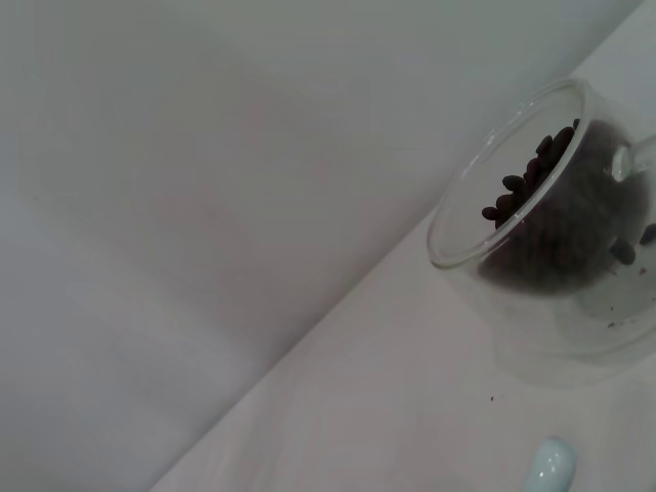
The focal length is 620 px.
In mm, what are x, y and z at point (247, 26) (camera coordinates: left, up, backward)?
(68, 174, -489)

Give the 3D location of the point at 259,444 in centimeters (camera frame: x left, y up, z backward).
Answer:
(7.0, -18.3, -57.8)

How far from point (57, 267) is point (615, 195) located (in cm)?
55.6

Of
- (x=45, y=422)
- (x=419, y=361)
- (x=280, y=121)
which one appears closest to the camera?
(x=419, y=361)

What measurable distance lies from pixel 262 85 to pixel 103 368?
1.247ft

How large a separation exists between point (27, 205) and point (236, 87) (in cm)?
23.8

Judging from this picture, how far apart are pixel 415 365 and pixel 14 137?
40.7cm

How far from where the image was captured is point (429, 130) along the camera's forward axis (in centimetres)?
52.5

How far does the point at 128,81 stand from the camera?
0.519m

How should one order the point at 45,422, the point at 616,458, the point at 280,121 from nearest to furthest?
the point at 616,458, the point at 280,121, the point at 45,422

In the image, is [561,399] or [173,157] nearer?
[561,399]

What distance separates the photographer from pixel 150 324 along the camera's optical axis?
0.659 m

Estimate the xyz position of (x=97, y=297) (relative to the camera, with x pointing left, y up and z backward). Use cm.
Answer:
(24.4, -5.2, -64.4)

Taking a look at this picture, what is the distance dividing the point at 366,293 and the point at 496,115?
0.189 meters

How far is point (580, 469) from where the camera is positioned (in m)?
0.230

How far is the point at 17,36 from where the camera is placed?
1.652ft

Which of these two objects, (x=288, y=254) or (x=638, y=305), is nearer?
(x=638, y=305)

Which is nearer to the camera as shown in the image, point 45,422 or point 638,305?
point 638,305

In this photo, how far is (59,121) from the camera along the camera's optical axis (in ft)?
1.778

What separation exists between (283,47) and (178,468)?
0.539 m

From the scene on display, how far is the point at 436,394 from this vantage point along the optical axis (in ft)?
1.153

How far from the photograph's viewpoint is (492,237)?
21.9 centimetres

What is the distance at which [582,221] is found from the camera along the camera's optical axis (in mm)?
215
